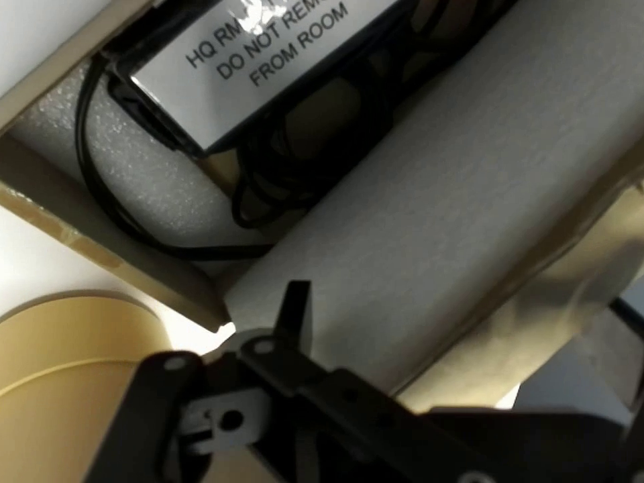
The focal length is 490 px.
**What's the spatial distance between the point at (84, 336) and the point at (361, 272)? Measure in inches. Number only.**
5.3

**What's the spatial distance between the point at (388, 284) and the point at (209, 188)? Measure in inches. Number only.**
4.6

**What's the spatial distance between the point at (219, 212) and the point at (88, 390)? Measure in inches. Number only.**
3.9

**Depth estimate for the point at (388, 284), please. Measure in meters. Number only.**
0.160

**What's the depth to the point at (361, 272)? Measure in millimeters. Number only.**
170

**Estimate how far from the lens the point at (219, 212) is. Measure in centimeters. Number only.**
25.1

